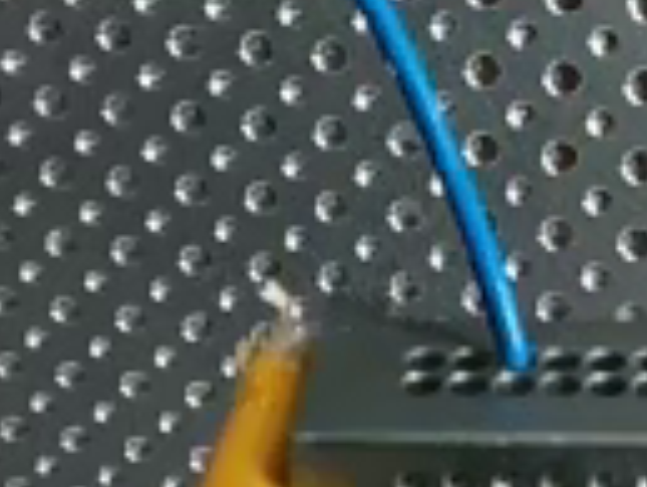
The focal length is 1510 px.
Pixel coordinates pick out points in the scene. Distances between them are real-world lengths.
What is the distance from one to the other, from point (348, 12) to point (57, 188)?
0.099m

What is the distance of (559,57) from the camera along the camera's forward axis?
34.5 centimetres

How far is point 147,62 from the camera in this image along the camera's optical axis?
0.389 metres

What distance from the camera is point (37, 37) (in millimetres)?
400

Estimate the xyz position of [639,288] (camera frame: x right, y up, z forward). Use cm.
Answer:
(7.5, -1.1, 35.4)

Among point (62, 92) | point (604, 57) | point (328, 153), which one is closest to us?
point (604, 57)

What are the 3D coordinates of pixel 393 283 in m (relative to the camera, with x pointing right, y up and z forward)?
(0.018, -0.010, 0.383)

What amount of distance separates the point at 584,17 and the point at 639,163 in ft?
0.123

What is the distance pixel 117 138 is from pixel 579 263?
125mm

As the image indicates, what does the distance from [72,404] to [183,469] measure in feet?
0.117

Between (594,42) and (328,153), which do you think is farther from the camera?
(328,153)

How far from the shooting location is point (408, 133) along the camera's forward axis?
1.213ft

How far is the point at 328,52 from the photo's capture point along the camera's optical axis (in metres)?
0.373

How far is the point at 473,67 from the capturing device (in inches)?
14.03

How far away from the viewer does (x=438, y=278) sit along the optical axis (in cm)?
37.7

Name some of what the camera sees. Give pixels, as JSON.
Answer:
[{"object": "dark connector block", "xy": [554, 414]}]

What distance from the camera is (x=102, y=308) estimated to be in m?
0.418
